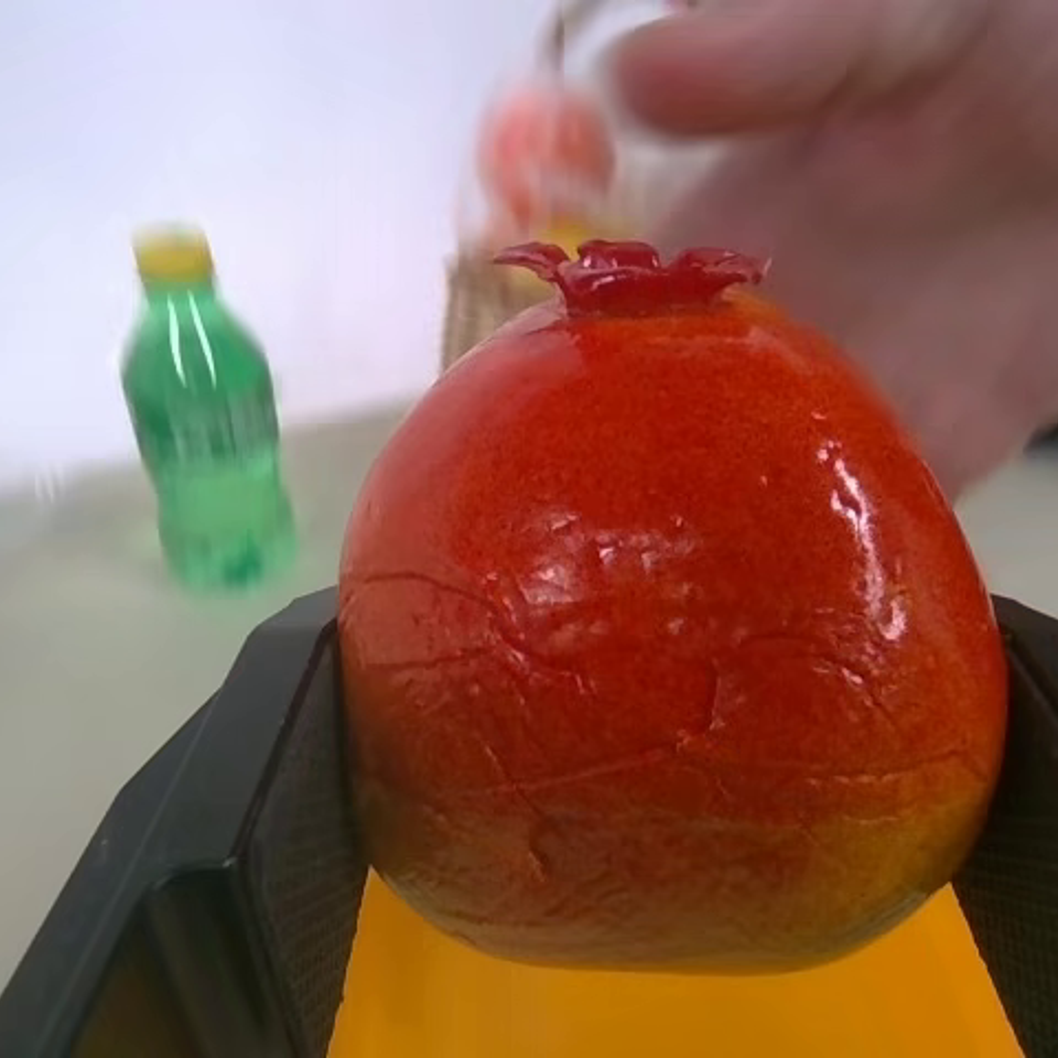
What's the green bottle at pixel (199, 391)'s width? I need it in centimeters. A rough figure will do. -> 6 cm
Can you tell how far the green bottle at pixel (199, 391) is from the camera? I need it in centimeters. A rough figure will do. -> 38 cm
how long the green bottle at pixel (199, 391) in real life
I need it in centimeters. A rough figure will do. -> 16 cm
